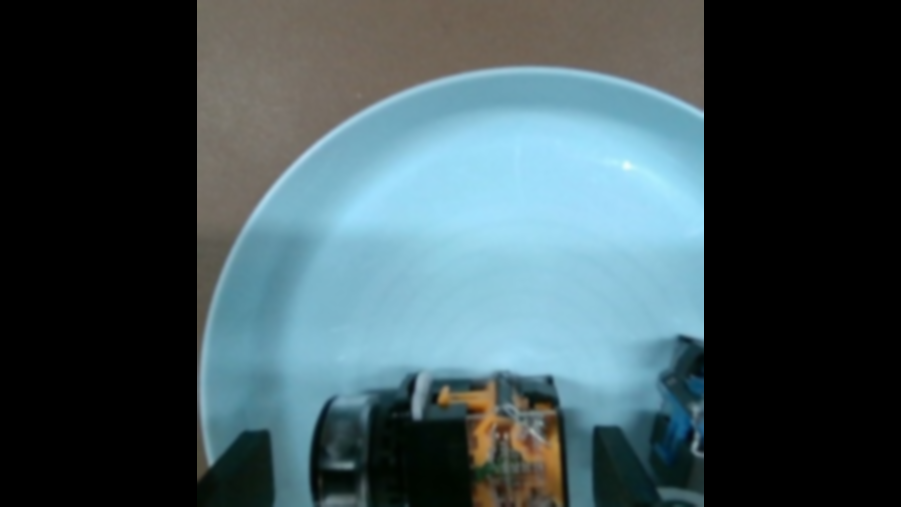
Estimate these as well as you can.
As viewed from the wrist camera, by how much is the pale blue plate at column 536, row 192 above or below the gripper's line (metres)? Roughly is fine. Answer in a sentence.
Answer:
For the arm to point straight at the pale blue plate at column 536, row 192, its up/down shift in the gripper's own frame is 0.07 meters up.
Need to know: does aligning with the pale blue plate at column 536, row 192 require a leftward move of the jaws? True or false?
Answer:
False.
